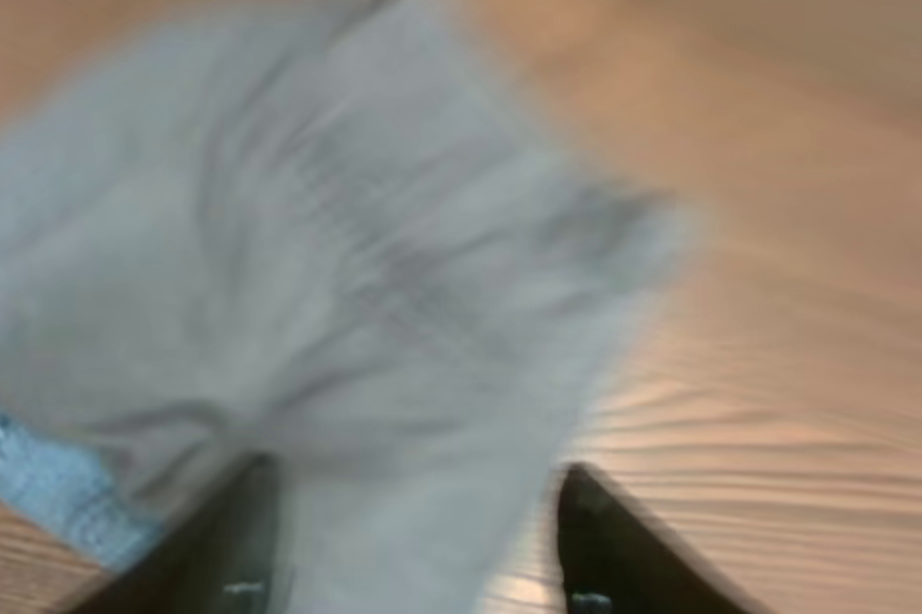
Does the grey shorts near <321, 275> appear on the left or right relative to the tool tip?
left
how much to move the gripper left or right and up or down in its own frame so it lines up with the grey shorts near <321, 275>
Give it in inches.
left by 2, down by 2
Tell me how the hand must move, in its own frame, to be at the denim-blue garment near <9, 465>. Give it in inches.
left by 6, down by 5, forward by 5
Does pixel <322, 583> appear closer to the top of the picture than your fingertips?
no
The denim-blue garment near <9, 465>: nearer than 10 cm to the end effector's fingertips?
no
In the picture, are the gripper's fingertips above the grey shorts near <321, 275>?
no
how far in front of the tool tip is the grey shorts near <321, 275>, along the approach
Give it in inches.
7
